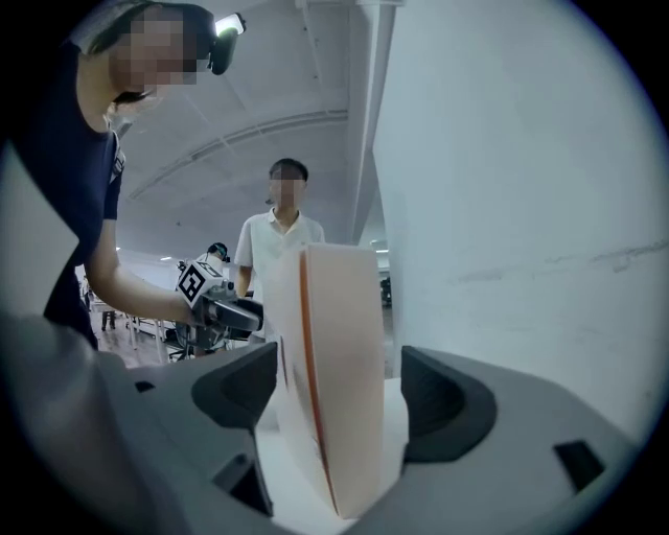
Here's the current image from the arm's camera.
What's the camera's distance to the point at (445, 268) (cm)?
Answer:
Around 42.3 cm.
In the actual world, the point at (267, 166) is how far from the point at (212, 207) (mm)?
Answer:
Somewhere around 2239 mm.
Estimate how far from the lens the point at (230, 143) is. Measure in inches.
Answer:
That's 77.0 in.
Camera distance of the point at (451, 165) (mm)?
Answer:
The point at (451, 165) sits about 327 mm away.
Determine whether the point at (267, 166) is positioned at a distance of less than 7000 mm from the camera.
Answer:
Yep
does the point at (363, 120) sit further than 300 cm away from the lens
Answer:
Nope
